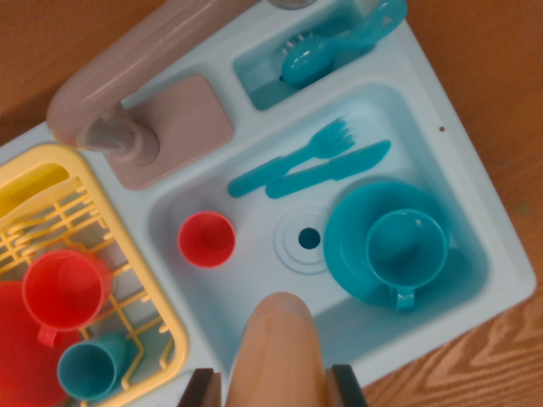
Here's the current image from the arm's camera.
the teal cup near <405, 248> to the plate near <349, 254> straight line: 4.5 cm
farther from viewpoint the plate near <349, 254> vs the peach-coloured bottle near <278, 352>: the plate
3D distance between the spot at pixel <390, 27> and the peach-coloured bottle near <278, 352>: 25.7 cm
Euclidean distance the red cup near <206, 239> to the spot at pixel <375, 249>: 13.4 cm
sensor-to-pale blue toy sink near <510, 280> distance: 36.3 cm
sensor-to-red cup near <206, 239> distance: 41.5 cm
